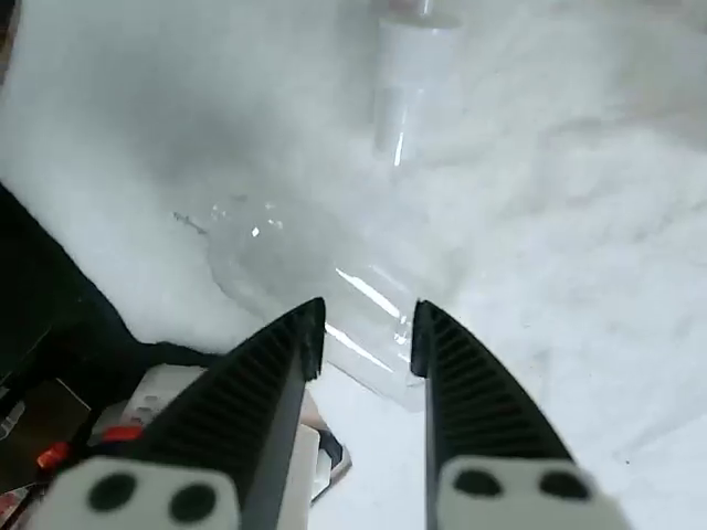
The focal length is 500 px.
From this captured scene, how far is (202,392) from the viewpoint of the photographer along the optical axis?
0.328ft

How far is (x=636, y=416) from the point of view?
0.223 meters

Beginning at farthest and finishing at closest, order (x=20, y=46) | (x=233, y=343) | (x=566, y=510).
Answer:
(x=233, y=343) → (x=20, y=46) → (x=566, y=510)

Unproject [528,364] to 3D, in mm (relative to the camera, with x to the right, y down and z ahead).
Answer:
(70, 43, 213)

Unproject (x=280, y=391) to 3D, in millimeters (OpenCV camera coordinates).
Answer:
(-17, 26, 104)

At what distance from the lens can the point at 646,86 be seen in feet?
0.507

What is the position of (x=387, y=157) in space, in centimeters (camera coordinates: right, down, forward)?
(0.8, -3.7, 17.1)

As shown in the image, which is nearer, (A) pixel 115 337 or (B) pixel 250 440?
(B) pixel 250 440

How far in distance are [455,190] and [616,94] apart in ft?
0.188

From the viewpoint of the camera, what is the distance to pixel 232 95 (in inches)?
6.47

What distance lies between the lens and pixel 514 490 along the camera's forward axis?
73 mm

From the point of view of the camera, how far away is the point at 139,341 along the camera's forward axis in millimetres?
227

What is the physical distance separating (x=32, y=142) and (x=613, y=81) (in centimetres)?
20.0

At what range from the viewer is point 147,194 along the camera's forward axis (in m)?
0.187

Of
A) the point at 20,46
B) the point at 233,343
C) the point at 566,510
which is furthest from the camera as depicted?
the point at 233,343

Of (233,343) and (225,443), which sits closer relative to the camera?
(225,443)

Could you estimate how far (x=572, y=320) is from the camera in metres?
0.200

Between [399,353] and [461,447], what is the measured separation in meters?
0.131

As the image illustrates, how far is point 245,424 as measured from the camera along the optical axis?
0.092 metres

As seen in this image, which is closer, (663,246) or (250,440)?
(250,440)

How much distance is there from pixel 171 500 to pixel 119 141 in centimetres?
14.5

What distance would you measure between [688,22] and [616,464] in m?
0.192

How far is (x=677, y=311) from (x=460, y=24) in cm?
13.9
